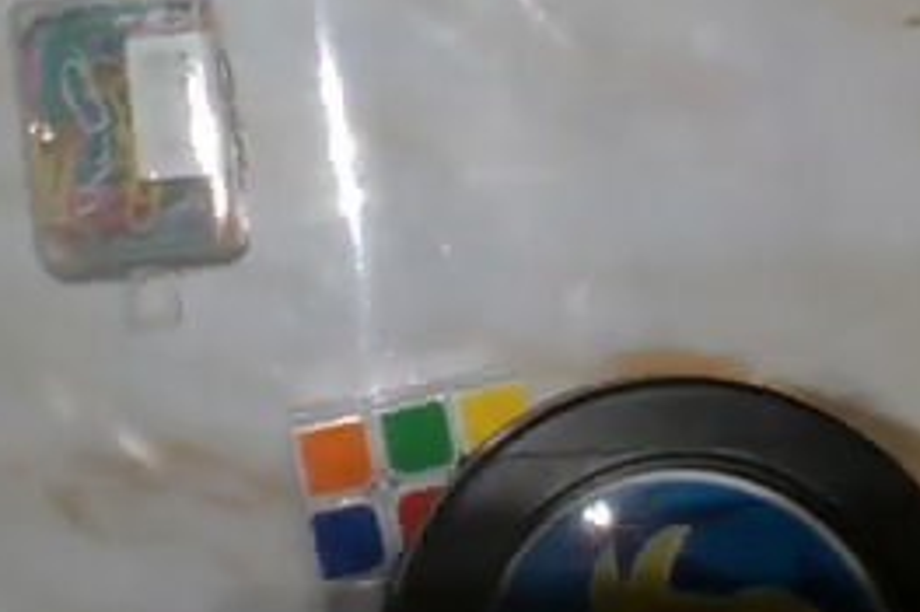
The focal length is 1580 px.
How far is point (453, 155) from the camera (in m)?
0.407
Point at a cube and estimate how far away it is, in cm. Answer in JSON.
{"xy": [393, 477], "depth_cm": 35.9}
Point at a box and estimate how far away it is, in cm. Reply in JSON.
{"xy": [127, 127], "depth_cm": 39.7}
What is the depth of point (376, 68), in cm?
40.7
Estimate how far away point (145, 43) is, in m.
0.399
